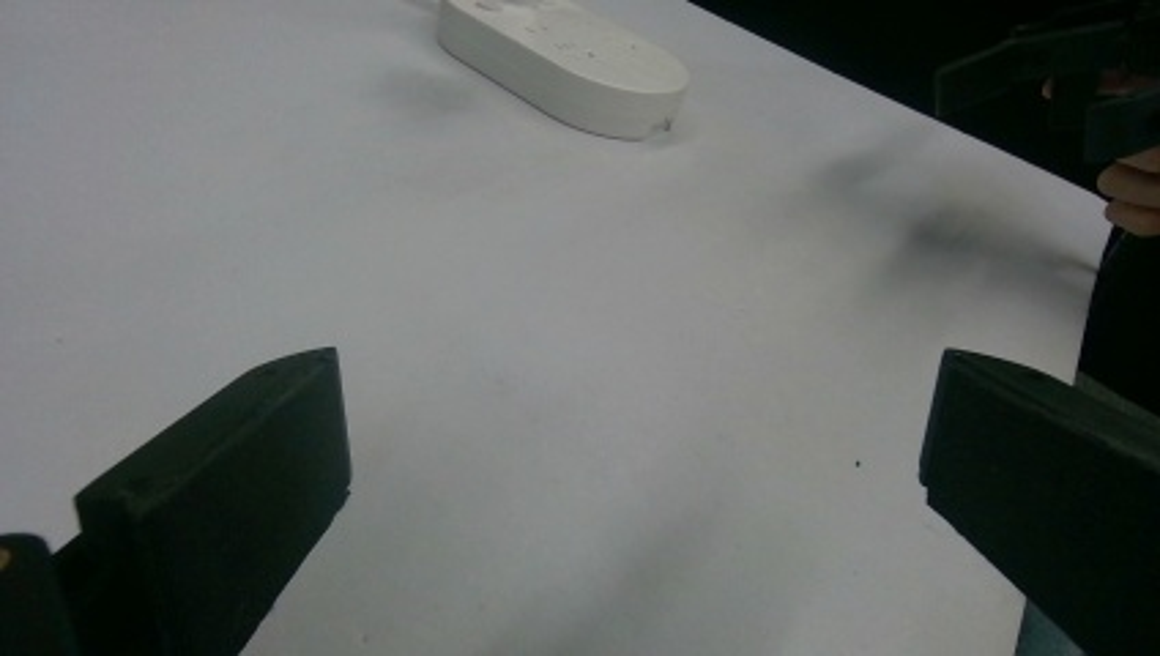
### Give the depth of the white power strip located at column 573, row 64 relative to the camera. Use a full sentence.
The camera is separated from the white power strip located at column 573, row 64 by 33.1 cm.

